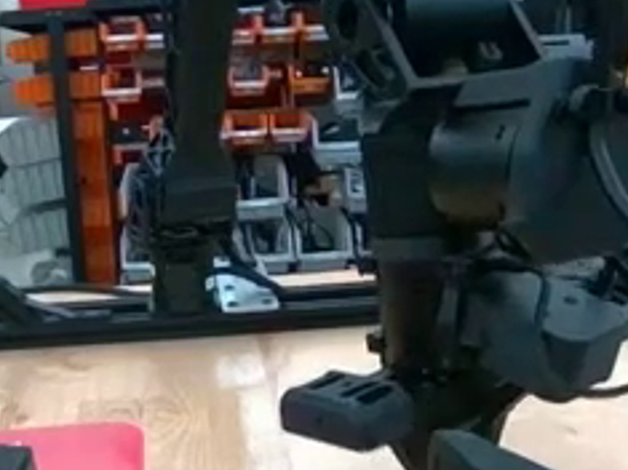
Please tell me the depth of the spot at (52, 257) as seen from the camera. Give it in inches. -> 126.7
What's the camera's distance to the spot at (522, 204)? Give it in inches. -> 13.4
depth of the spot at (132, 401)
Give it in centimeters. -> 61.2
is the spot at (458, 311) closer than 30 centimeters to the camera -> No
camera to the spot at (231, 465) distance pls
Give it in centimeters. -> 51.5
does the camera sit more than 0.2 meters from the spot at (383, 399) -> Yes
